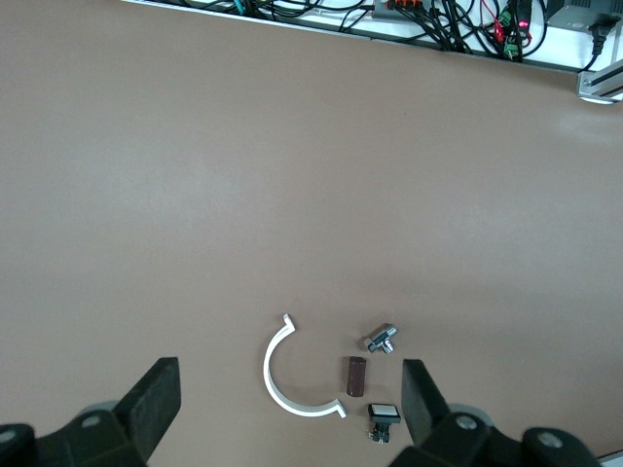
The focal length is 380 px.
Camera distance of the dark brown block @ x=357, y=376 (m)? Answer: 0.636
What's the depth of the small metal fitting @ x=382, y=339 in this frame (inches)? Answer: 25.1
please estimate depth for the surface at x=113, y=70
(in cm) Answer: 62.7
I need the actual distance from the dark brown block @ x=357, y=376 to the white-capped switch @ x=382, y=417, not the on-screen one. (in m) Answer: 0.080
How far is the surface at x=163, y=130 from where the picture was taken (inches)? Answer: 24.9
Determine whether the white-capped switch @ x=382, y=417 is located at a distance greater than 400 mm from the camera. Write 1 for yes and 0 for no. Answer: 1
